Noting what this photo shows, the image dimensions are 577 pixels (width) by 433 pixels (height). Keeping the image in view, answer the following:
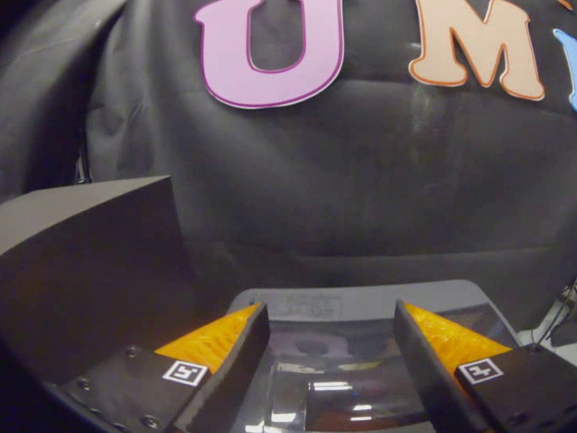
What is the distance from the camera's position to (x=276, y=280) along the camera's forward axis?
21.69 inches

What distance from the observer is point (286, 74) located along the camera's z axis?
14.59 inches

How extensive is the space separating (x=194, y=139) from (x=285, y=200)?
8.97 inches

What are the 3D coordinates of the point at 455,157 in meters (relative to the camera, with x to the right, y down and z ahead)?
(0.286, -0.118, 0.370)

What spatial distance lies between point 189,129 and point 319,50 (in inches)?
11.54

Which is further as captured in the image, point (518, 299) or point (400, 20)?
point (518, 299)

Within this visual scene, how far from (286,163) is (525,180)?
48.3 cm

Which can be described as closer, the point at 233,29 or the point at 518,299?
the point at 233,29

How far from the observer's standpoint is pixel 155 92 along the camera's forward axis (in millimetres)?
436

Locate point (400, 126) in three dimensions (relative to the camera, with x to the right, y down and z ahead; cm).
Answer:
(17.8, -17.0, 36.9)

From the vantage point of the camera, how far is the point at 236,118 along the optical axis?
1.414ft

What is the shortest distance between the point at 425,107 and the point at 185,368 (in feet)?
1.510

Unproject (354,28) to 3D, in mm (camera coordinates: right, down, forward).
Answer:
(87, -350, 304)

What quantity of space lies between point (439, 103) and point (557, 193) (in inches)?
15.30

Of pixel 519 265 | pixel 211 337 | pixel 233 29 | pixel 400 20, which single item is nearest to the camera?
pixel 211 337

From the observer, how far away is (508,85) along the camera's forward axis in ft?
0.914

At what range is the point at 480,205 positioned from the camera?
39.6 centimetres

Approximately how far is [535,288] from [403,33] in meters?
0.771

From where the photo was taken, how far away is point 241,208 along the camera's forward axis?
1.673 feet

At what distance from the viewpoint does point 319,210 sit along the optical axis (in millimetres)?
473

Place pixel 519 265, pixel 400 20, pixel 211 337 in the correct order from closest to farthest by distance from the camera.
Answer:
pixel 211 337, pixel 400 20, pixel 519 265

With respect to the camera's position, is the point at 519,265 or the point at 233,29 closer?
the point at 233,29

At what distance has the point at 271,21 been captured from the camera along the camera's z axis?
1.085ft
